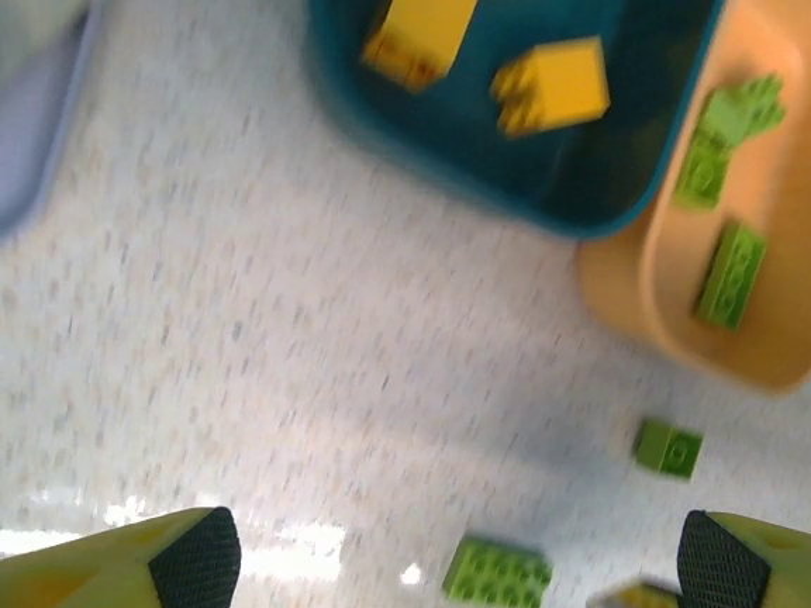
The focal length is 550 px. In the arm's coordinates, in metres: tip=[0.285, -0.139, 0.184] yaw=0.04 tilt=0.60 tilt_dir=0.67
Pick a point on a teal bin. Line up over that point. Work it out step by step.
Teal bin: at (580, 182)
Spot straight below the gripper: (272, 370)
Gap right in the image ≈ 0.149 m
Gap up in the image ≈ 0.088 m
Image right, in the arm's axes = (cos(yaw), sin(yaw)) = (cos(0.04), sin(0.04)) = (0.999, 0.040)
Image up, in the arm's axes = (-sin(yaw), cos(yaw)) = (-0.040, 0.999)
Move = gap right · image right + gap up · image up = 0.149 · (0.999, 0.040) + 0.088 · (-0.040, 0.999) = (0.145, 0.094) m
Target = tip + move = (0.285, -0.139) + (0.145, 0.094) = (0.430, -0.045) m
Length of the move = √(0.145² + 0.094²) = 0.173 m
Lined up already (within 0.02 m)? 0.173 ≥ 0.02, so no
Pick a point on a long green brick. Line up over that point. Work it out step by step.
Long green brick: at (496, 576)
Spot straight below the gripper: (272, 370)
Gap right in the image ≈ 0.110 m
Gap up in the image ≈ -0.122 m
Image right, in the arm's axes = (cos(yaw), sin(yaw)) = (cos(0.04), sin(0.04)) = (0.999, 0.040)
Image up, in the arm's axes = (-sin(yaw), cos(yaw)) = (-0.040, 0.999)
Move = gap right · image right + gap up · image up = 0.110 · (0.999, 0.040) + (-0.122) · (-0.040, 0.999) = (0.115, -0.117) m
Target = tip + move = (0.285, -0.139) + (0.115, -0.117) = (0.400, -0.256) m
Length of the move = √(0.115² + (-0.117)²) = 0.164 m
Lined up already (within 0.02 m)? 0.164 ≥ 0.02, so no
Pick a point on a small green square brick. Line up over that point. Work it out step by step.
Small green square brick: at (668, 449)
Spot straight below the gripper: (272, 370)
Gap right in the image ≈ 0.229 m
Gap up in the image ≈ -0.066 m
Image right, in the arm's axes = (cos(yaw), sin(yaw)) = (cos(0.04), sin(0.04)) = (0.999, 0.040)
Image up, in the arm's axes = (-sin(yaw), cos(yaw)) = (-0.040, 0.999)
Move = gap right · image right + gap up · image up = 0.229 · (0.999, 0.040) + (-0.066) · (-0.040, 0.999) = (0.231, -0.057) m
Target = tip + move = (0.285, -0.139) + (0.231, -0.057) = (0.516, -0.196) m
Length of the move = √(0.231² + (-0.057)²) = 0.238 m
Lined up already (within 0.02 m)? 0.238 ≥ 0.02, so no
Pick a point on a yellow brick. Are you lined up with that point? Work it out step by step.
Yellow brick: at (552, 87)
Spot straight below the gripper: (272, 370)
Gap right in the image ≈ 0.122 m
Gap up in the image ≈ 0.126 m
Image right, in the arm's axes = (cos(yaw), sin(yaw)) = (cos(0.04), sin(0.04)) = (0.999, 0.040)
Image up, in the arm's axes = (-sin(yaw), cos(yaw)) = (-0.040, 0.999)
Move = gap right · image right + gap up · image up = 0.122 · (0.999, 0.040) + 0.126 · (-0.040, 0.999) = (0.117, 0.131) m
Target = tip + move = (0.285, -0.139) + (0.117, 0.131) = (0.402, -0.008) m
Length of the move = √(0.117² + 0.131²) = 0.176 m
Lined up (within 0.02 m)? 0.176 ≥ 0.02, so no
